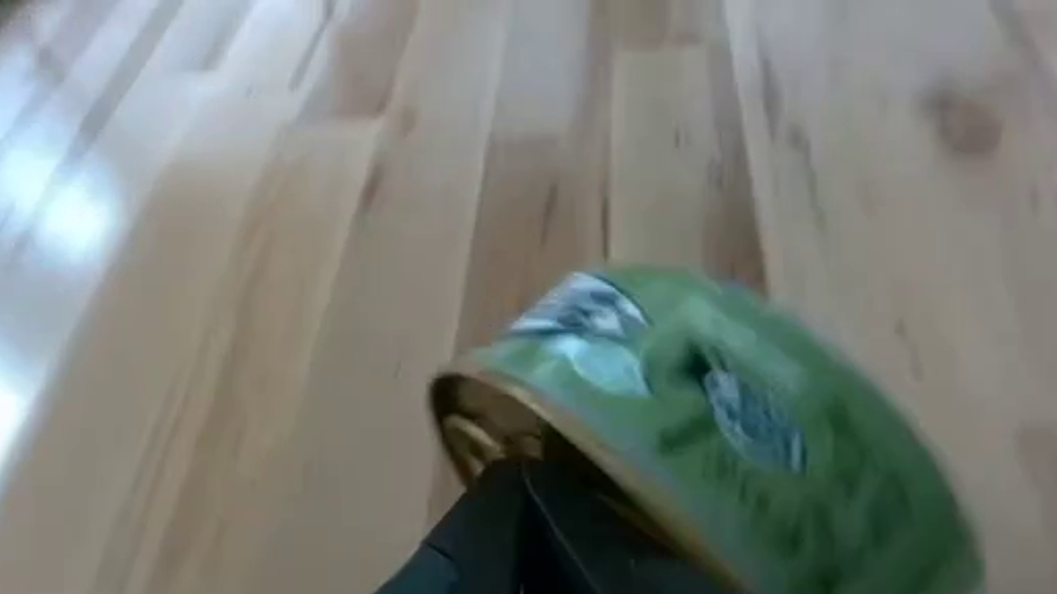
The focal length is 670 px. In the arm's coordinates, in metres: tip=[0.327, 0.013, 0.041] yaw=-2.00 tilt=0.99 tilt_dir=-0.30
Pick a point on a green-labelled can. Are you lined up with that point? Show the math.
Green-labelled can: pixel (726, 430)
Where the gripper would land if lowered straight down: (524, 491)
Gap right in the image ≈ 0.027 m
Gap up in the image ≈ -0.009 m, after correcting for the viewing angle (in raw pixels, the point is above the landing spot)
Image right, in the arm's axes = (cos(yaw), sin(yaw)) = (cos(-2.00), sin(-2.00)) = (-0.416, -0.909)
Image up, in the arm's axes = (-sin(yaw), cos(yaw)) = (0.909, -0.416)
Move = gap right × image right + gap up × image up = 0.027 × (-0.416, -0.909) + (-0.009) × (0.909, -0.416) = (-0.019, -0.021) m
Target = tip + move = (0.327, 0.013) + (-0.019, -0.021) = (0.308, -0.008) m
Distance to move = √((-0.019)² + (-0.021)²) = 0.028 m
Lined up (within 0.02 m)? 0.028 ≥ 0.02, so no
